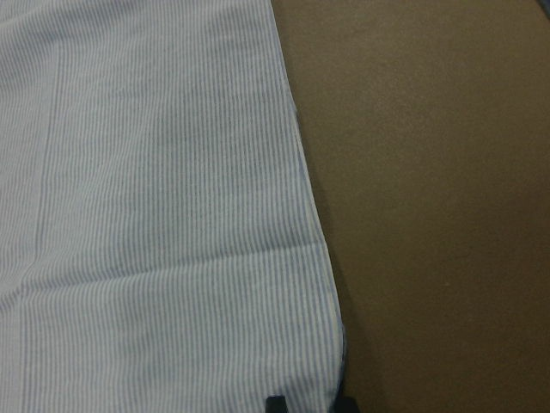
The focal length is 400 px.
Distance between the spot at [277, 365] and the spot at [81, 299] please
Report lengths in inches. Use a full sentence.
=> In the real scene, the spot at [277, 365] and the spot at [81, 299] are separated by 4.2 in, point to point.
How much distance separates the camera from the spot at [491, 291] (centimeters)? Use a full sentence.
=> From where the picture was taken, the spot at [491, 291] is about 15.4 cm away.
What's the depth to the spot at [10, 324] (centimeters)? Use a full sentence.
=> Relative to the camera, the spot at [10, 324] sits at a depth of 20.6 cm.
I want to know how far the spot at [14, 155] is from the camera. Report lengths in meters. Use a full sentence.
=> In this image, the depth of the spot at [14, 155] is roughly 0.249 m.
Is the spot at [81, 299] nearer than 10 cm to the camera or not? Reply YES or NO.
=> NO.
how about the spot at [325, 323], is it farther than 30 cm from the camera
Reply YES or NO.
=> NO.
